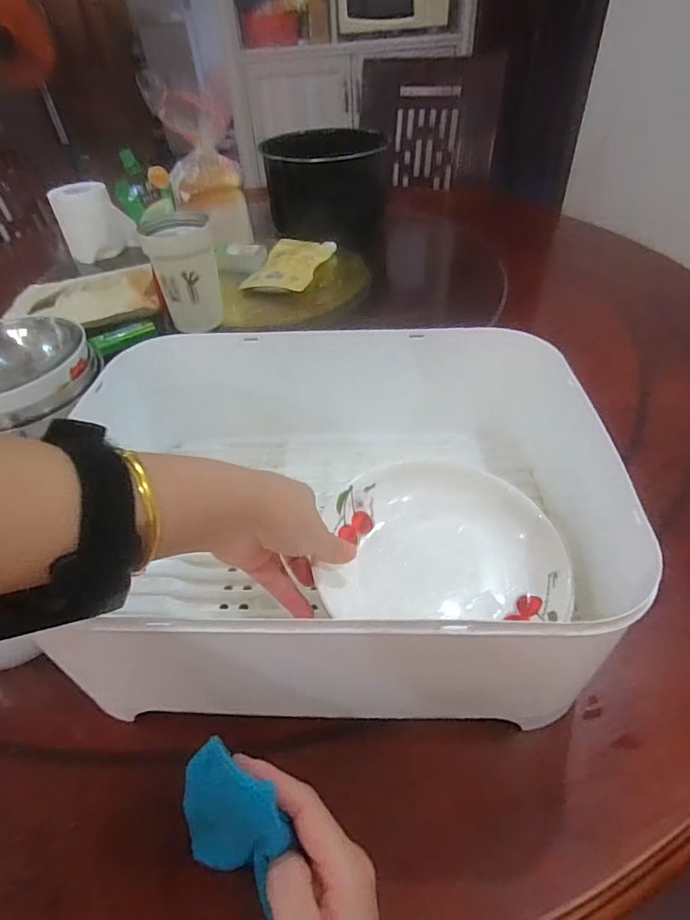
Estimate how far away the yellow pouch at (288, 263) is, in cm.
81.6
